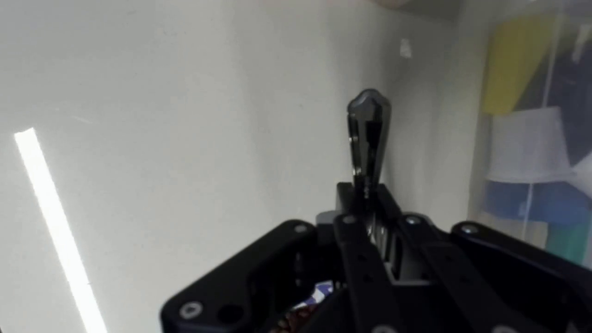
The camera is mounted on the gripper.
Quick question, how long is the metal utensil? A rough figure will do.
-> 0.05 meters
